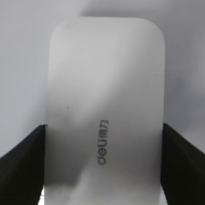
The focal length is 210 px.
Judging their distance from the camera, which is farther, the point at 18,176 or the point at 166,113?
the point at 166,113

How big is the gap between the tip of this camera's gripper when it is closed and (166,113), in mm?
46

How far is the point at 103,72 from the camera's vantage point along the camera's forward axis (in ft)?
0.353

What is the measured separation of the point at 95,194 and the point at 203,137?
0.256ft

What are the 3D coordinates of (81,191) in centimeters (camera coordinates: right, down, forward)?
(-1.0, 4.4, 10.6)

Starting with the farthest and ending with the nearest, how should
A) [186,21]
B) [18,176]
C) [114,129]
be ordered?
1. [186,21]
2. [114,129]
3. [18,176]

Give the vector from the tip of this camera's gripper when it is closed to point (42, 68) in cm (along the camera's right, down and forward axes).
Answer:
(-4.0, -4.4, 1.8)

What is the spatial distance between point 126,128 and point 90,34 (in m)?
0.052

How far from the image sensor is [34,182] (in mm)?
96

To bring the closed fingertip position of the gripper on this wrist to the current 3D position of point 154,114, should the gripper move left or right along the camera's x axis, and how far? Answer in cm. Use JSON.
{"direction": "right", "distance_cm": 2.7}

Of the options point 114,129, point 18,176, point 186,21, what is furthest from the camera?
point 186,21

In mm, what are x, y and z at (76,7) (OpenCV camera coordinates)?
(-17, -62, 136)

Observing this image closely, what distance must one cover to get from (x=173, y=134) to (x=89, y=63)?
55 mm

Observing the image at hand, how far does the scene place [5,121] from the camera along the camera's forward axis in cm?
14.6

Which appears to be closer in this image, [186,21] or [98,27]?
[98,27]

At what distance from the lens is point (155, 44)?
10.8 cm

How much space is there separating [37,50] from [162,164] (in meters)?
0.103

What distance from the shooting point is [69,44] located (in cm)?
10.9

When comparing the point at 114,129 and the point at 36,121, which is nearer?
the point at 114,129

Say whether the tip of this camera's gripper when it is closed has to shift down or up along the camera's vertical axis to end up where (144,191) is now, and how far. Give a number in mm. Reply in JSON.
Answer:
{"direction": "down", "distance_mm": 24}

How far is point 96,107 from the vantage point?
10.7 centimetres

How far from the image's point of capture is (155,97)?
0.353 feet

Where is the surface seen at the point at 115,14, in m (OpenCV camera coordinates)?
(0.009, -0.057, 0.134)

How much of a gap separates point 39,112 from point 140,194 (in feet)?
0.267

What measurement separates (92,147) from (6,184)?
4.7 cm

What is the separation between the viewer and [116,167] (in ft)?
0.357

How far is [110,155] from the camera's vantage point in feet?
0.356
